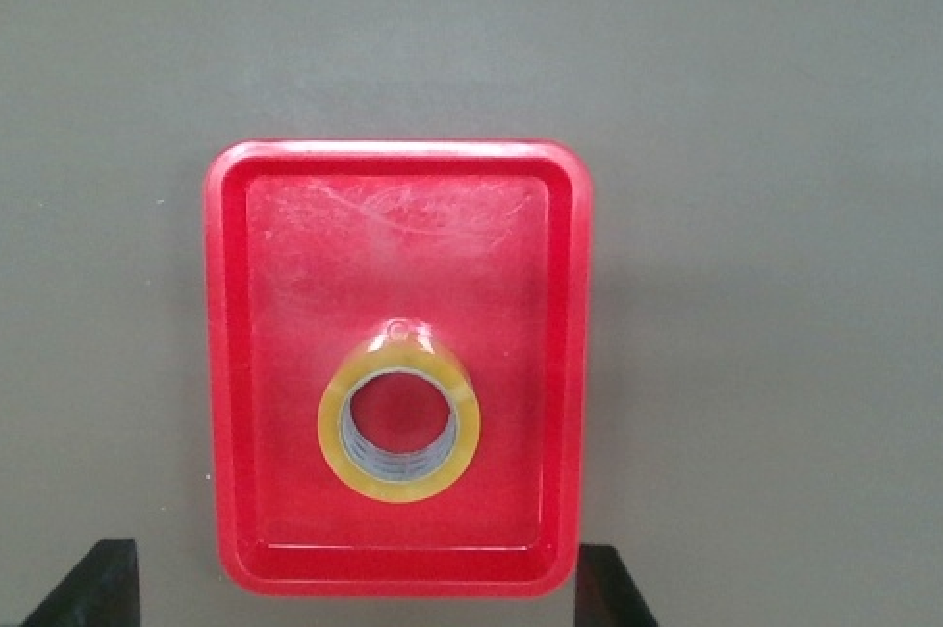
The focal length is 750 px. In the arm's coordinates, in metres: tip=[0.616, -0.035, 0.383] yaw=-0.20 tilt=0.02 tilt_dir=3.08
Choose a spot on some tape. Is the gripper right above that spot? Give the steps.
Tape: at (385, 476)
Spot straight below the gripper: (405, 310)
Offset right in the picture ≈ -0.015 m
Offset up in the picture ≈ -0.111 m
Picture right, in the arm's axes = (cos(yaw), sin(yaw)) = (cos(-0.20), sin(-0.20)) = (0.980, -0.199)
Picture up, in the arm's axes = (-sin(yaw), cos(yaw)) = (0.199, 0.980)
Move = offset right × picture right + offset up × picture up = -0.015 × (0.980, -0.199) + (-0.111) × (0.199, 0.980) = (-0.037, -0.106) m
New position = tip + move = (0.616, -0.035) + (-0.037, -0.106) = (0.579, -0.141) m
Distance to move = √((-0.037)² + (-0.106)²) = 0.112 m
Lined up (within 0.02 m)? 0.112 ≥ 0.02, so no
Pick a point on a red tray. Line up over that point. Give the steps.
Red tray: at (339, 241)
Spot straight below the gripper: (405, 310)
Offset right in the picture ≈ -0.047 m
Offset up in the picture ≈ 0.052 m
Picture right, in the arm's axes = (cos(yaw), sin(yaw)) = (cos(-0.20), sin(-0.20)) = (0.980, -0.199)
Picture up, in the arm's axes = (-sin(yaw), cos(yaw)) = (0.199, 0.980)
Move = offset right × picture right + offset up × picture up = -0.047 × (0.980, -0.199) + 0.052 × (0.199, 0.980) = (-0.036, 0.060) m
New position = tip + move = (0.616, -0.035) + (-0.036, 0.060) = (0.580, 0.025) m
Distance to move = √((-0.036)² + 0.060²) = 0.070 m
Lined up before moving (within 0.02 m)? 0.070 ≥ 0.02, so no
